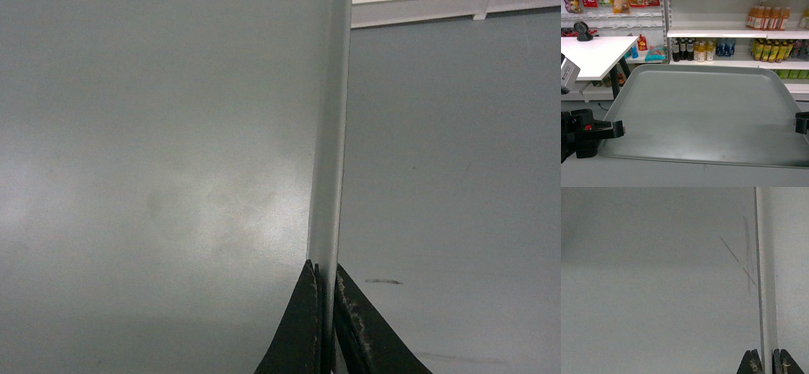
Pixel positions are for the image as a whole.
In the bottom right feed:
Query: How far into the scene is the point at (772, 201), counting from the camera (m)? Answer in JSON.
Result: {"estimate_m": 0.117}
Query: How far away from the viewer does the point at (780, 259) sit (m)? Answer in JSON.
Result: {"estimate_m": 0.111}
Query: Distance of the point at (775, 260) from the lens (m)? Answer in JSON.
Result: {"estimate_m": 0.111}
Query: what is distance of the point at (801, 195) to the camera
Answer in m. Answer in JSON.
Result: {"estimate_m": 0.117}
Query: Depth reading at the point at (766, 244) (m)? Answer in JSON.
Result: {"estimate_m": 0.114}
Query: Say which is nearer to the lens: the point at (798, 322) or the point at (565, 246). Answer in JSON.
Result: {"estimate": "point at (798, 322)"}
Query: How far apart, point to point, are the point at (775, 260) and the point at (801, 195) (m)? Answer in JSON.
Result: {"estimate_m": 0.026}
